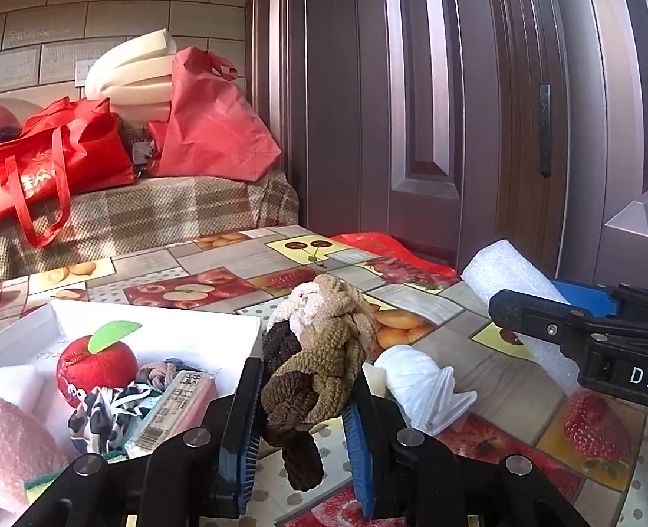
- Please tell me the depth of the spot at [319, 502] as seen from the camera. Reply in plain English.
- The spot at [319, 502] has a depth from the camera of 17.0 centimeters.
- Which one is farther, camera-wise: the spot at [454, 340] or the spot at [305, 475]? Reply in plain English.
- Between the spot at [454, 340] and the spot at [305, 475], the object deeper in the scene is the spot at [454, 340].
- Compared with the spot at [388, 32], is the spot at [372, 483] farther from the camera?
- No
- The spot at [582, 238] or the spot at [485, 501]: which one is farther away from the camera? Reply in plain English.
- Comparing the spot at [485, 501] and the spot at [582, 238], the more distant object is the spot at [582, 238].
- Please compute the straight-line distance between the spot at [319, 502] and the spot at [454, 340]. Reply in plain English.
- A string stretched from the spot at [319, 502] to the spot at [454, 340] would measure 22.7 centimeters.
- Estimate the distance that separates the spot at [372, 483] and the spot at [485, 501]. Reply in plain English.
- The direct distance between the spot at [372, 483] and the spot at [485, 501] works out to 2.7 centimeters.
